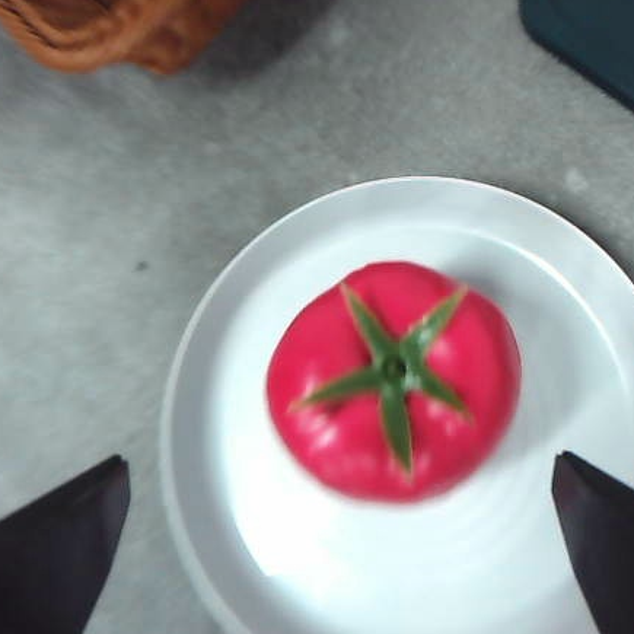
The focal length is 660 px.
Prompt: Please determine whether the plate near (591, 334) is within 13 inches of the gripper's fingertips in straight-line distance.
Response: Yes

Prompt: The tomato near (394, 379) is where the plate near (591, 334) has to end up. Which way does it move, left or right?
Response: Left

